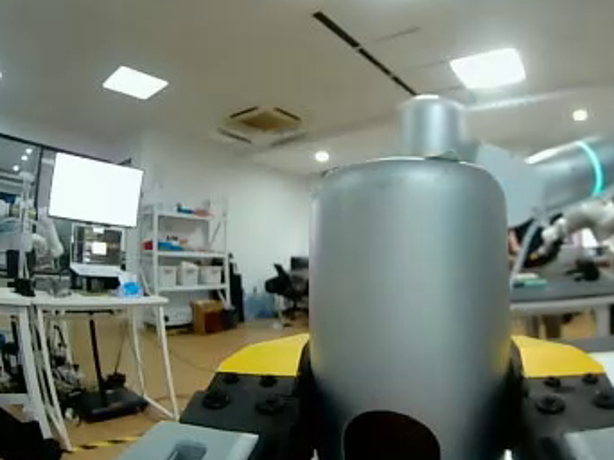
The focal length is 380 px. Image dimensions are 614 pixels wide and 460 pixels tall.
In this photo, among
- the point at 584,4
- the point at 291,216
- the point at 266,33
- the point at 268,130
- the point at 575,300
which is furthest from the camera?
the point at 291,216

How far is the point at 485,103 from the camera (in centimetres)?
355.9

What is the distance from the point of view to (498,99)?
350.6 cm

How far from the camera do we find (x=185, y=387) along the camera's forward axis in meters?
2.582

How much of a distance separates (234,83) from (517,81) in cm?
285.7

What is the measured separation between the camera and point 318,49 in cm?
290.6

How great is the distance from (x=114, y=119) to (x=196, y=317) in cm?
264.4

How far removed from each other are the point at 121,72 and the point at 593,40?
4297mm

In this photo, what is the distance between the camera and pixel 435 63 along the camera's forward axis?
9.845 feet

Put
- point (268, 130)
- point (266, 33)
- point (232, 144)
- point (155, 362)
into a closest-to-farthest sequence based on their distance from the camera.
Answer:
point (266, 33)
point (155, 362)
point (268, 130)
point (232, 144)

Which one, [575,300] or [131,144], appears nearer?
[575,300]

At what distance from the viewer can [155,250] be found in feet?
14.065

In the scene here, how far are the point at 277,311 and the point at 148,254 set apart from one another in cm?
210.8

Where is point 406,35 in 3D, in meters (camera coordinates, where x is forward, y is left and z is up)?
(2.600, -0.715, 1.511)

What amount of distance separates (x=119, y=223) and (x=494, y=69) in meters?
3.245

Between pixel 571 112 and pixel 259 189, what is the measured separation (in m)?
4.501

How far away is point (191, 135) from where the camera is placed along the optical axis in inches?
200.66

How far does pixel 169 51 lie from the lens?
9.590 ft

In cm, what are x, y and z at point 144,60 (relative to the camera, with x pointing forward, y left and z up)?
(303.8, 159.4, 143.2)

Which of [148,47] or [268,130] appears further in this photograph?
[268,130]

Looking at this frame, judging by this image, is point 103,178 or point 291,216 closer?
point 103,178

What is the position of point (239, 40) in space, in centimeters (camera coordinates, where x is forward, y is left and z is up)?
(279.1, 62.4, 147.5)

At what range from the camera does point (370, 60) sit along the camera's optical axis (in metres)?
3.028
